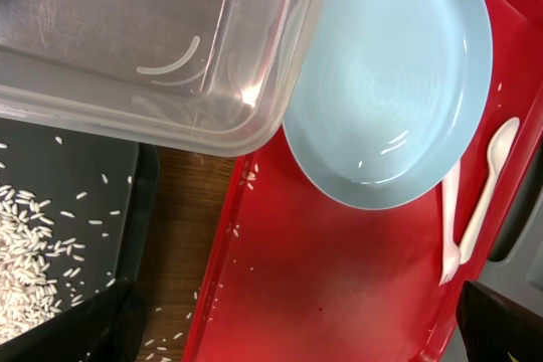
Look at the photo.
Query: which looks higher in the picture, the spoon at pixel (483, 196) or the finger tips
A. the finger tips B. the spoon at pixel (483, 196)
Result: B.
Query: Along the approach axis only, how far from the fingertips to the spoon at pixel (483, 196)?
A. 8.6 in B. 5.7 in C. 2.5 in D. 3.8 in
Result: A.
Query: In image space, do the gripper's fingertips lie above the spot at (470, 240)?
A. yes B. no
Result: B.
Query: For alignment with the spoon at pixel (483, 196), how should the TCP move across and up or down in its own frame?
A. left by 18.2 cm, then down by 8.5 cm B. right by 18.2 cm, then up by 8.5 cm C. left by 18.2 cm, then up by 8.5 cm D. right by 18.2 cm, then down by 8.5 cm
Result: D.
